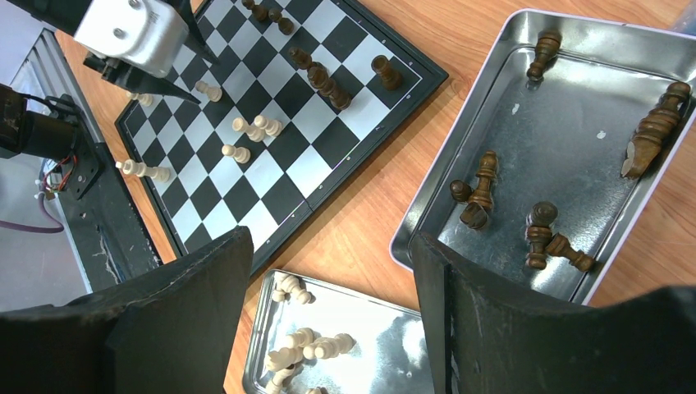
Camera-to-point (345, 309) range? 30.2 cm
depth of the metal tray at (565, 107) 25.1 cm
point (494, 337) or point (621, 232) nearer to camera Point (494, 337)
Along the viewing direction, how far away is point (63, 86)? 60.5 cm
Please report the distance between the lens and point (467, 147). 25.7 cm
